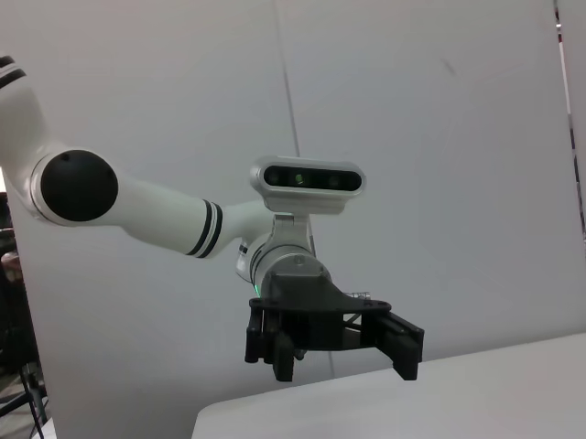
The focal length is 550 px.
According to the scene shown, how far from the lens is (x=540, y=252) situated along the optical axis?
91.0 centimetres

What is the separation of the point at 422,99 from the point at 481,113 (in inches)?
3.85

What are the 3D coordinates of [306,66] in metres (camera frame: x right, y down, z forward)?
(0.011, -0.235, 0.844)

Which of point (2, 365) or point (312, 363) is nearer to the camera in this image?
point (312, 363)

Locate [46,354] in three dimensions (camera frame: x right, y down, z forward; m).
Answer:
(-0.376, 0.199, 0.832)

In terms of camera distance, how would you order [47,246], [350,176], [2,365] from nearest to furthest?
[350,176] < [47,246] < [2,365]

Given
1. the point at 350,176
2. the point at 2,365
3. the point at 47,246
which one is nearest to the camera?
the point at 350,176

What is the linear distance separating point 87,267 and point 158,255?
10.4cm

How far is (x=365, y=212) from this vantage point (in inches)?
34.43

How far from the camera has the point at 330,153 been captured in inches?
33.82

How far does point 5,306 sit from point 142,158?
91.42 inches

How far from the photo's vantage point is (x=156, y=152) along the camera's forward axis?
82.9 cm

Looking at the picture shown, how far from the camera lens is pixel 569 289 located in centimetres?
91.9

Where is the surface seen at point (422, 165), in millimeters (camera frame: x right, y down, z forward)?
(195, -87, 878)

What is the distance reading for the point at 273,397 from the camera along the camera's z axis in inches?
32.81

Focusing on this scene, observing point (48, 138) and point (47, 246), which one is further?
point (47, 246)

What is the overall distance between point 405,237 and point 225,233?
42.5 cm

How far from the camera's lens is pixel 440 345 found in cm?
90.3

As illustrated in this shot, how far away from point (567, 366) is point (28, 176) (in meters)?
0.725

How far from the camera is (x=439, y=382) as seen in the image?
2.609 ft

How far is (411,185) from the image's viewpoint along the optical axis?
87.9cm

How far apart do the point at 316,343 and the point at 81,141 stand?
1.898ft
